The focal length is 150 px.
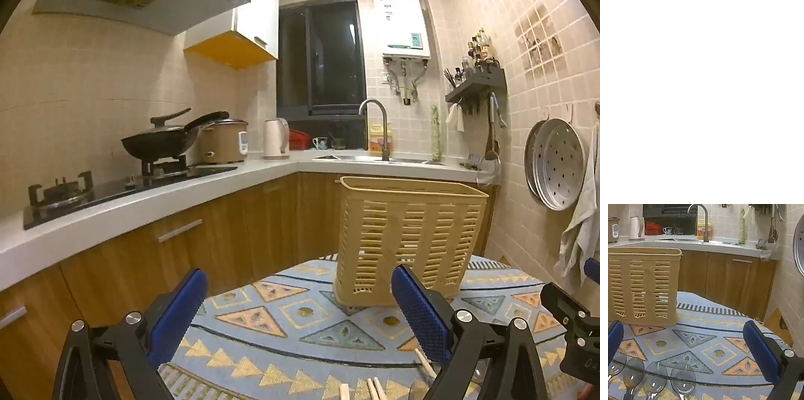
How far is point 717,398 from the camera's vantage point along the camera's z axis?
0.17m

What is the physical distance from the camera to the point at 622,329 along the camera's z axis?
0.10m

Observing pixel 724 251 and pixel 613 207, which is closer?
pixel 724 251

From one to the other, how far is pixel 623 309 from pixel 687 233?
4.922 ft

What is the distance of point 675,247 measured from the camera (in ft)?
3.26

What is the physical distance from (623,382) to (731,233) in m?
1.56

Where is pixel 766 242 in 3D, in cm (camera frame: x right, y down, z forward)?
(44.2, -40.0, 90.8)

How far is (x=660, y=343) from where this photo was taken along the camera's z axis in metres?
0.24

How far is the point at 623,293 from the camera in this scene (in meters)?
0.24

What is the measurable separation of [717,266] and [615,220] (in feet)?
3.15

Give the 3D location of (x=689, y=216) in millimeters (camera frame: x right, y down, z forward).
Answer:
(-164, -954, 1432)

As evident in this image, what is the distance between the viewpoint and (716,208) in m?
1.31

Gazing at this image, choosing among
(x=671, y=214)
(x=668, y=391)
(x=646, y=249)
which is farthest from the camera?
(x=671, y=214)

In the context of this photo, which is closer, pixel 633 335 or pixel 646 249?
pixel 633 335

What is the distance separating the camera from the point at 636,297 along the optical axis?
245 mm

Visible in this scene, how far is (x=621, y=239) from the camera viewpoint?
1.23m

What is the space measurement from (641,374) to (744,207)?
5.329 ft

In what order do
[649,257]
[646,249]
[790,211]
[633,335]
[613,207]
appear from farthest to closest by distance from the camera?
[613,207], [790,211], [646,249], [633,335], [649,257]

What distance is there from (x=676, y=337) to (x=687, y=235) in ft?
4.90

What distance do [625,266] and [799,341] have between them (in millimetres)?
713

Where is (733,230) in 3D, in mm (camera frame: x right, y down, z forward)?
(318, -750, 1399)

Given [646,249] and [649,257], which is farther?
[646,249]

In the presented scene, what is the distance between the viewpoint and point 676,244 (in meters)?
0.99
